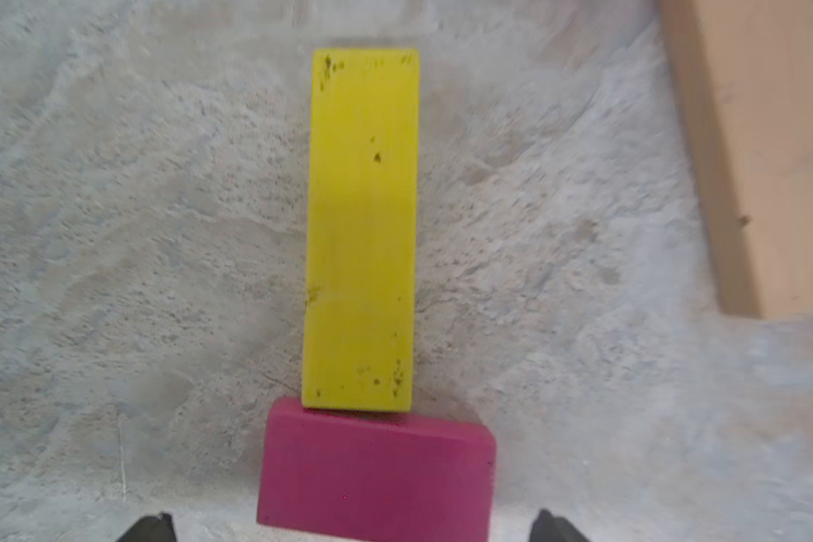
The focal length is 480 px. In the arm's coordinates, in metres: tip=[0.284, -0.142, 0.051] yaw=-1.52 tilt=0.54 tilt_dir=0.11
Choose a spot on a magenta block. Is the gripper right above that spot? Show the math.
Magenta block: pixel (370, 477)
Where the gripper would land: (357, 489)
Offset right in the image ≈ 0.003 m
Offset up in the image ≈ 0.003 m
Image right, in the arm's axes = (cos(yaw), sin(yaw)) = (cos(-1.52), sin(-1.52)) = (0.051, -0.999)
Image up, in the arm's axes = (-sin(yaw), cos(yaw)) = (0.999, 0.051)
Move = offset right · image right + offset up · image up = 0.003 · (0.051, -0.999) + 0.003 · (0.999, 0.051) = (0.003, -0.003) m
Goal = tip + move = (0.284, -0.142) + (0.003, -0.003) = (0.287, -0.145) m
Distance to move = √(0.003² + (-0.003)²) = 0.004 m
Lined up (within 0.02 m)? 0.004 < 0.02, so yes
